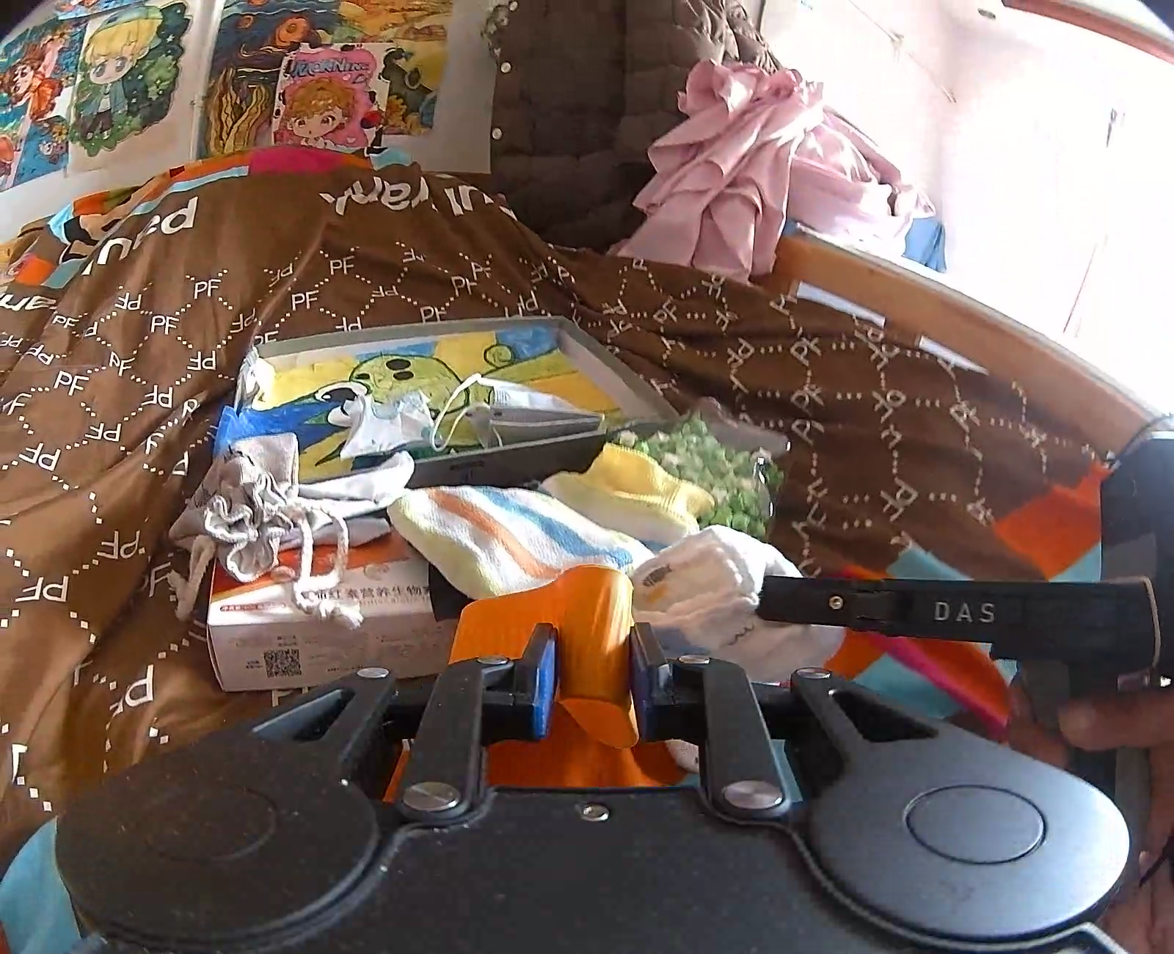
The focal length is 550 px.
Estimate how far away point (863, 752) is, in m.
0.065
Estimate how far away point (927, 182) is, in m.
2.131
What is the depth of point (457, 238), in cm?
66.4
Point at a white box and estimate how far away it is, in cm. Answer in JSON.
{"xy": [263, 643], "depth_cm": 21.4}
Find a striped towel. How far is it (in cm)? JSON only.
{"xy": [495, 541], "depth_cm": 25.3}
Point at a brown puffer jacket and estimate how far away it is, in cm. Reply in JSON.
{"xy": [588, 74], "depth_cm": 73.1}
